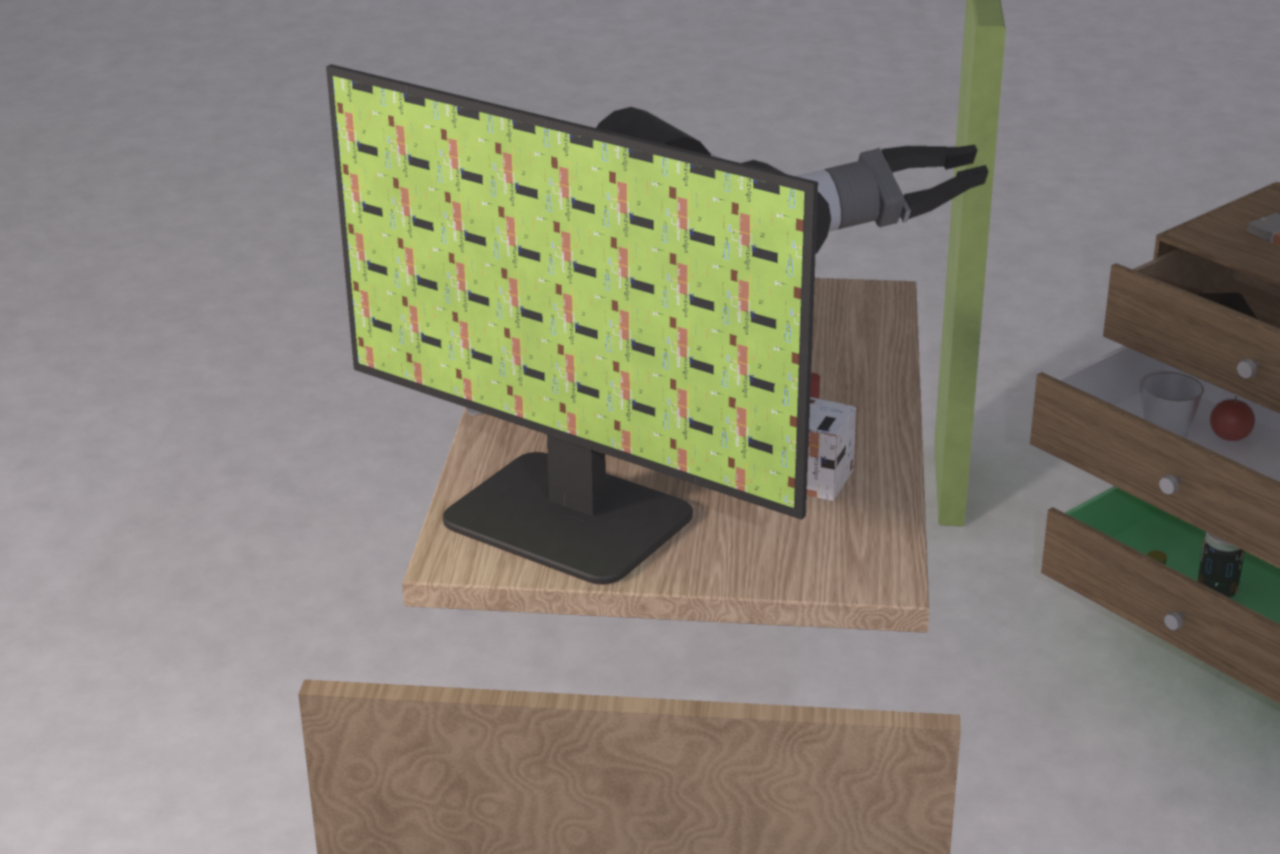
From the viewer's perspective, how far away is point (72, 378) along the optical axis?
13.460 ft

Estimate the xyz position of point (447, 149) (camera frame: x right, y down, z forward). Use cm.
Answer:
(-18.6, -26.7, 195.3)

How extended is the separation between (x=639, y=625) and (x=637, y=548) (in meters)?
1.340

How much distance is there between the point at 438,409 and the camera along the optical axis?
3977mm

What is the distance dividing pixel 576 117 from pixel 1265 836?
3000 mm

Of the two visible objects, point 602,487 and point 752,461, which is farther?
point 602,487

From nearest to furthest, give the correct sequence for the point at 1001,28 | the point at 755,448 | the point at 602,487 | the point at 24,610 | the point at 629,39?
1. the point at 755,448
2. the point at 602,487
3. the point at 1001,28
4. the point at 24,610
5. the point at 629,39

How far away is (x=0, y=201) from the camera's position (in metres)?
4.881

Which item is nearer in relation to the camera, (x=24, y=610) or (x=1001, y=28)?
(x=1001, y=28)

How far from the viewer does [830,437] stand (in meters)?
2.074

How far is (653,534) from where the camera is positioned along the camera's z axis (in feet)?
6.694

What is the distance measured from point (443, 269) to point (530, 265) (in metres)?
0.114

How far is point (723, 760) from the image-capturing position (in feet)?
5.370

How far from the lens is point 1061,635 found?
130.17 inches

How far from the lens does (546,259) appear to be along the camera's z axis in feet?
6.369

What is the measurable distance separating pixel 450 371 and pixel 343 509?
162.8 centimetres

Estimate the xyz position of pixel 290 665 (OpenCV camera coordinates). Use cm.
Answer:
(-56.2, 38.3, 325.7)

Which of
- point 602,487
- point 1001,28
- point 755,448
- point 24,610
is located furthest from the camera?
point 24,610

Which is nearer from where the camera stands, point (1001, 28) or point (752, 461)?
point (752, 461)

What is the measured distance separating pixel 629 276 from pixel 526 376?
0.191 m

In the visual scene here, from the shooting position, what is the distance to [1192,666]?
3.230 meters

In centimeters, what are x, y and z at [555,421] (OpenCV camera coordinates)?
(-8.5, -0.6, 202.8)

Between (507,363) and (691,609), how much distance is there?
309 mm
